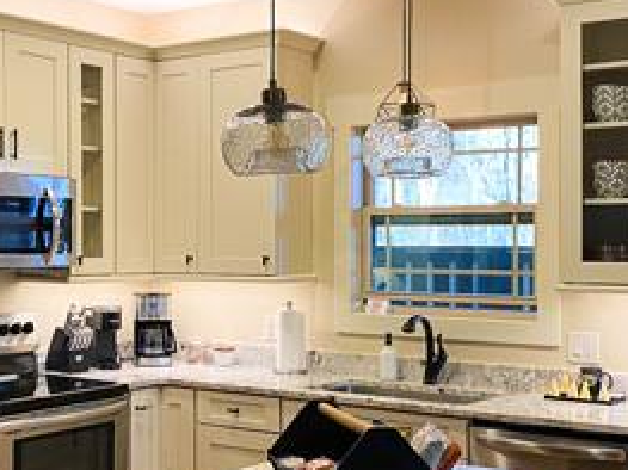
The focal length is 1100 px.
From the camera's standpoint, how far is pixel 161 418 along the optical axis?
4.80m

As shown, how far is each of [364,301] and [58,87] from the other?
166cm

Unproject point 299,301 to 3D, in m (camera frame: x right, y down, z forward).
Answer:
(-0.07, 0.31, 5.14)

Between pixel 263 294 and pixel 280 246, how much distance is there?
47 cm

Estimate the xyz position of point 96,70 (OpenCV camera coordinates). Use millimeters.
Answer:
(-986, -748, 4949)

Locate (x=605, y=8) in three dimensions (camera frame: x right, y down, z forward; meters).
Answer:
(1.04, -0.81, 4.09)

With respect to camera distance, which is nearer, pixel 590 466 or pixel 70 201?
pixel 590 466

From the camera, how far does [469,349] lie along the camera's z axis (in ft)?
15.3

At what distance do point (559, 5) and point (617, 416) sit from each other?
4.93 ft

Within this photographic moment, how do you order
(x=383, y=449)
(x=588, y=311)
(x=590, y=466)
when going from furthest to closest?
(x=588, y=311)
(x=590, y=466)
(x=383, y=449)

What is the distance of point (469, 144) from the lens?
188 inches

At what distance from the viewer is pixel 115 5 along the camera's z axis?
553cm

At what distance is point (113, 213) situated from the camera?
5010 mm

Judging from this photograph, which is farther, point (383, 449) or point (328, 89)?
point (328, 89)

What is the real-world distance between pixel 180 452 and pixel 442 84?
194 cm

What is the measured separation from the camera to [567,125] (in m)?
4.17

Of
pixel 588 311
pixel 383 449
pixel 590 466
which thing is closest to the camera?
pixel 383 449

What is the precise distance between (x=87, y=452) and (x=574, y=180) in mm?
2156

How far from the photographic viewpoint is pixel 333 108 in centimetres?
510

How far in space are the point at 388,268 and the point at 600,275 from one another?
1154 millimetres

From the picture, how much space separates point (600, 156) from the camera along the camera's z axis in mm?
4149

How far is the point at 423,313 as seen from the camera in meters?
4.81
